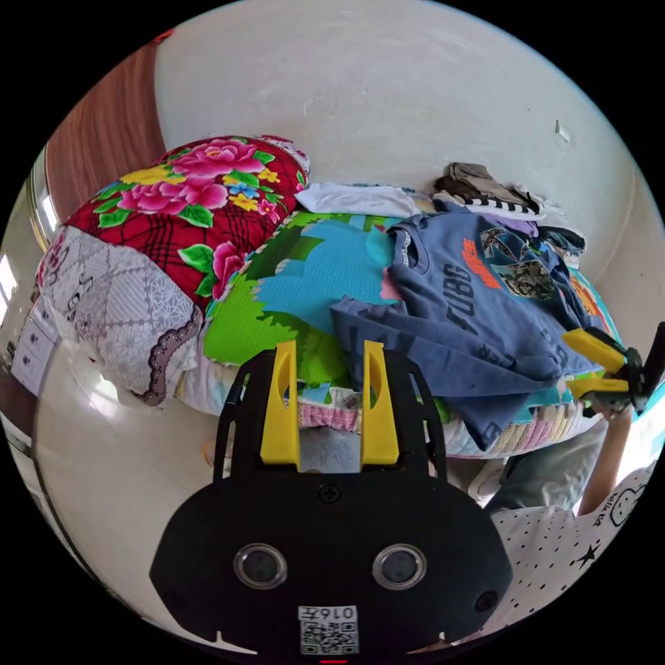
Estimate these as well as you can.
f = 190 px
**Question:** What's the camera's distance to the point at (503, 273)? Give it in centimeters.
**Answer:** Maybe 34.6 centimeters.

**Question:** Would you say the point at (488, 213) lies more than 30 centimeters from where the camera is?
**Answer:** yes

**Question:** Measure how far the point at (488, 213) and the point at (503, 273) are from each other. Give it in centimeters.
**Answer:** Straight line: 34.0 centimeters.

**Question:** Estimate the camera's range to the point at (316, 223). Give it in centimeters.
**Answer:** Close to 48.0 centimeters.

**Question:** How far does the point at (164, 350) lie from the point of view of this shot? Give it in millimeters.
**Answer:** It's 198 millimeters away.

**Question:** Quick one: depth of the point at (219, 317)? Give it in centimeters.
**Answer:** The depth is 28.8 centimeters.

